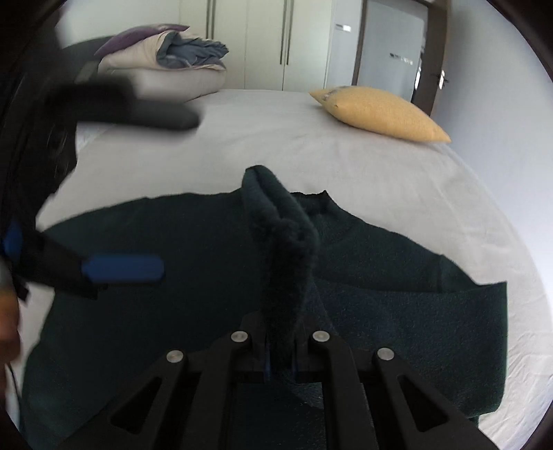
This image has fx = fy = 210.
Operator: How far off is the spot at (x=449, y=322) from whoever took this picture? I need it in cm.
Robot: Approximately 15.5 cm.
Operator: What distance is the spot at (x=447, y=151) from the camera at? I need it in cm.
Robot: Maybe 56.7 cm.
Operator: Less than 10 cm between the lens and the spot at (x=179, y=361)?
Robot: Yes.
Operator: Work out how far the spot at (x=400, y=351) is from the camera's viewpoint. I need it in cm.
Robot: 14.4 cm.
Operator: Depth-wise, the spot at (x=152, y=319) or the spot at (x=193, y=175): which comes first?
Robot: The spot at (x=152, y=319), it seems.
Operator: Estimate, in the real 3D scene, the distance from the spot at (x=179, y=361) to the spot at (x=400, y=351). I need it in cm.
Robot: Approximately 17.2 cm.
Operator: How far does the spot at (x=228, y=155) sit from the spot at (x=193, y=175)? I need it in cm.
Robot: Straight line: 9.2 cm.
Operator: Let me know the depth of the spot at (x=228, y=155). I need it in cm.
Robot: Approximately 39.3 cm.
